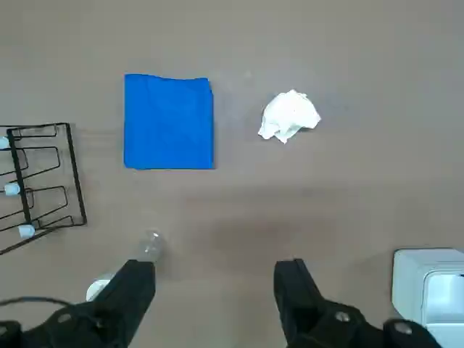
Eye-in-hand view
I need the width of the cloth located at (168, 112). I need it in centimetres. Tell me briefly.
The estimated width of the cloth located at (168, 112) is 17.6 centimeters.
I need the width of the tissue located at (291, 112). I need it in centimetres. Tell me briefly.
The estimated width of the tissue located at (291, 112) is 8.4 centimeters.
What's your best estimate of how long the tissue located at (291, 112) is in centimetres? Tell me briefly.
The span of the tissue located at (291, 112) along its longest direction is 12.2 centimeters.
